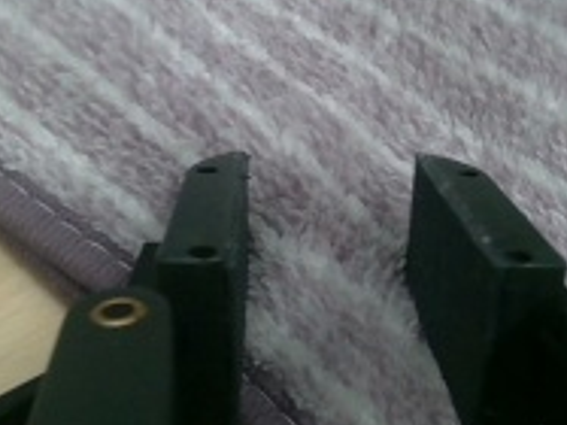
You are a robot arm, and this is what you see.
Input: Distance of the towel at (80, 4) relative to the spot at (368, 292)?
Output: A string stretched from the spot at (368, 292) to the towel at (80, 4) would measure 78 mm.
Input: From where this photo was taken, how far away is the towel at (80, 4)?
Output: The estimated depth of the towel at (80, 4) from the camera is 123 mm.
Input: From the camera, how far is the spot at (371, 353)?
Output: Seen from the camera, the spot at (371, 353) lies at a depth of 91 mm.
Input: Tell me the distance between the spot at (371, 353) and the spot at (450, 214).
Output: The spot at (450, 214) lies at a distance from the spot at (371, 353) of about 23 mm.
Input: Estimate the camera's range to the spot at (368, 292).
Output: The spot at (368, 292) is at a depth of 97 mm.
